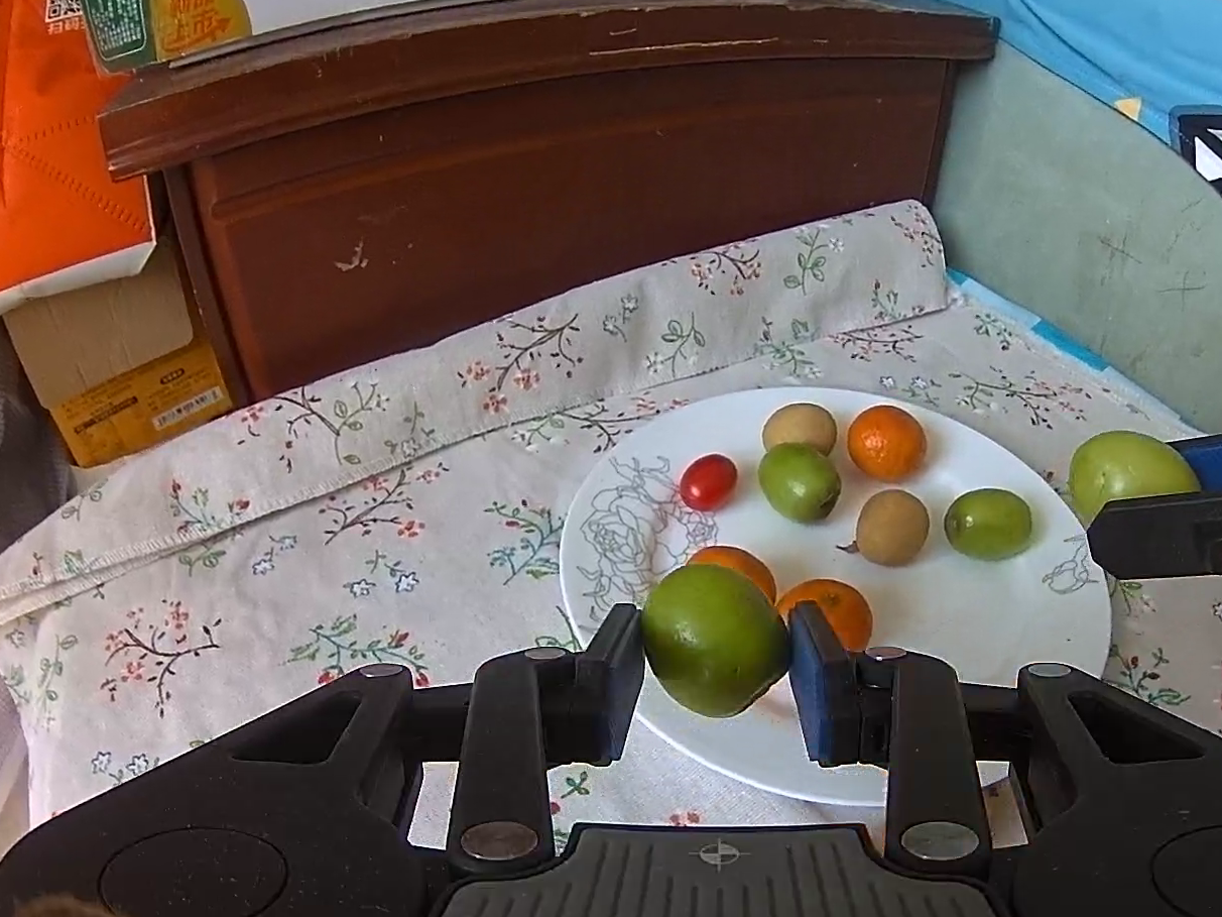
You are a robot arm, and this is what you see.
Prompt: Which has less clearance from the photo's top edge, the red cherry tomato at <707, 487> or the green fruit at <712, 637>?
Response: the red cherry tomato

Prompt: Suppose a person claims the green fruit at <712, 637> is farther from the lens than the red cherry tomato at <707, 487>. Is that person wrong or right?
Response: wrong

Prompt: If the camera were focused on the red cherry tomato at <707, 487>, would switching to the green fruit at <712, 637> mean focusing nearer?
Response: yes

